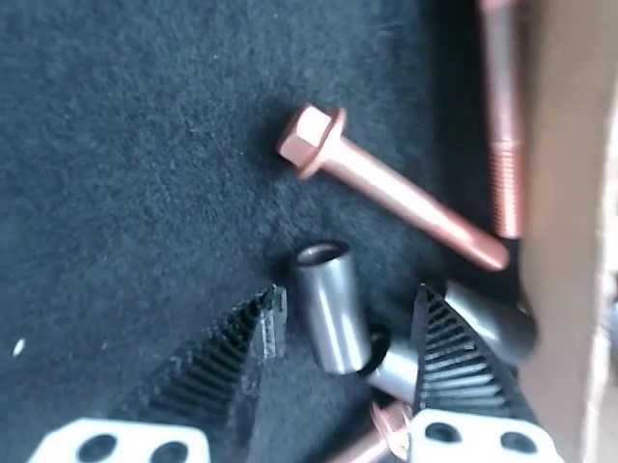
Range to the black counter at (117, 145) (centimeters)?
13.1 cm
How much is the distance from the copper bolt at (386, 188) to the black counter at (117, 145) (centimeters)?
8.3 cm
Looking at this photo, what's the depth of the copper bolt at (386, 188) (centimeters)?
13.6 cm
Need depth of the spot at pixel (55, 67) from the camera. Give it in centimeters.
12.3 cm
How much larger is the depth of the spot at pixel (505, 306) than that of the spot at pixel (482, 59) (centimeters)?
2.3 cm
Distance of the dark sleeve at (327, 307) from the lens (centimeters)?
13.8 cm
